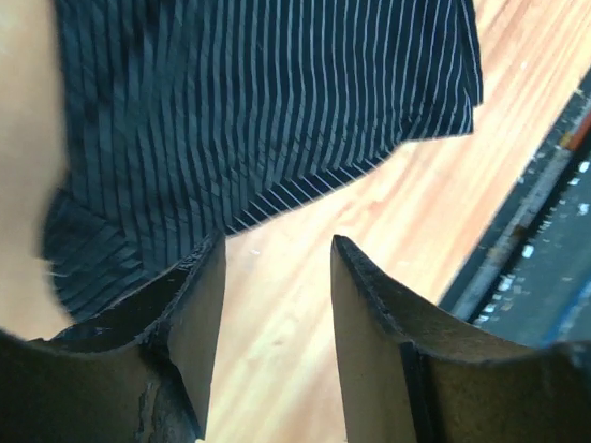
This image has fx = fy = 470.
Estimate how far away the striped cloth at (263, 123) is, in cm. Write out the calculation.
True size ≈ 17.1 cm
Opposite edges: (67, 123), (472, 123)
Apparent size = 472 − 67 = 405 px
Depth = focal length × true size ÷ apparent size = 470 × 17.1 ÷ 405 = 19.8 cm
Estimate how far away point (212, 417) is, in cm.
24.9
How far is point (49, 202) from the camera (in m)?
0.188
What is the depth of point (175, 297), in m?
0.092
